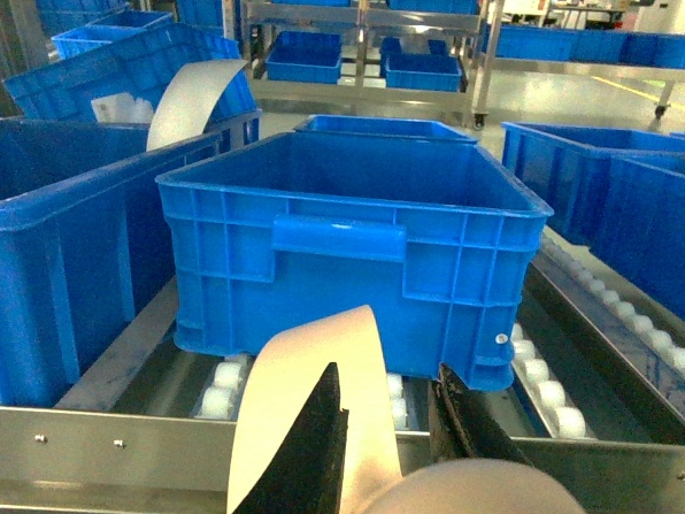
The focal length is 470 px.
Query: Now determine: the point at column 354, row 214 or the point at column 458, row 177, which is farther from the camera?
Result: point at column 458, row 177
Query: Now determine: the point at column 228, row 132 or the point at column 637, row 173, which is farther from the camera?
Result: point at column 228, row 132
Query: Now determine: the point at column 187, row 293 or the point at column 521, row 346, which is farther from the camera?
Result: point at column 521, row 346
